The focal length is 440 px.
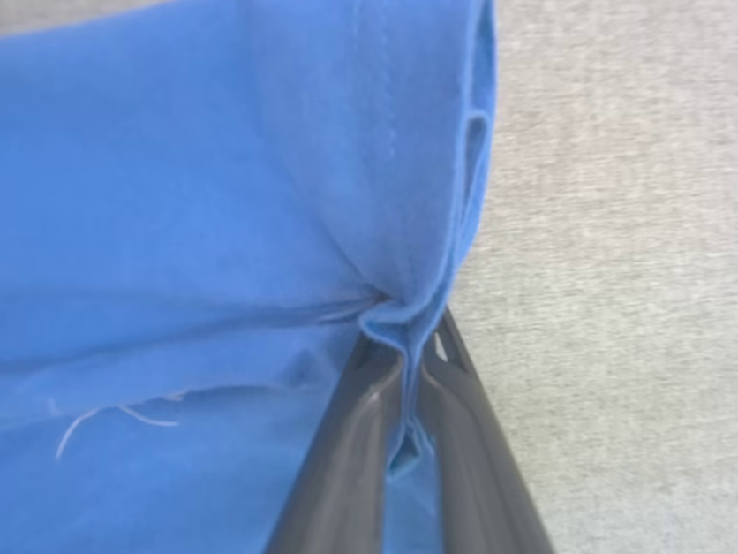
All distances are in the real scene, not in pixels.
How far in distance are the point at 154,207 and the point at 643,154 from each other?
123 mm

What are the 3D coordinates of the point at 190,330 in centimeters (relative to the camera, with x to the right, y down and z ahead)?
(-4.1, 1.2, 10.4)

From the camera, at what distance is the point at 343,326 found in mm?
99

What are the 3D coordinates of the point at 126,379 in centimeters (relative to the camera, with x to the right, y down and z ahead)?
(-5.6, 2.4, 10.5)

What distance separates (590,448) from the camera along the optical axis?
0.121 meters

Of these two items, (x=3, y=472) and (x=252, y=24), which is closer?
(x=252, y=24)

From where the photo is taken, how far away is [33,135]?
0.098 meters

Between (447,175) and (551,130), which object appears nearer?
(447,175)

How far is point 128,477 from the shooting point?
11.2cm

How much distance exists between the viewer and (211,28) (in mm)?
91

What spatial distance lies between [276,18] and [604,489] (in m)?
0.148

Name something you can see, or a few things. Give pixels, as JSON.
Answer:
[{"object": "blue hem", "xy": [463, 168]}]

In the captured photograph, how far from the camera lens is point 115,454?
0.111 meters

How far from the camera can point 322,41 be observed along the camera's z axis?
88mm

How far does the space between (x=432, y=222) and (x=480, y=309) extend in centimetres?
3.5

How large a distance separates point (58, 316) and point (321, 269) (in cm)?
6.4

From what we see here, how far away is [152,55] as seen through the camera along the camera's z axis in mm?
93
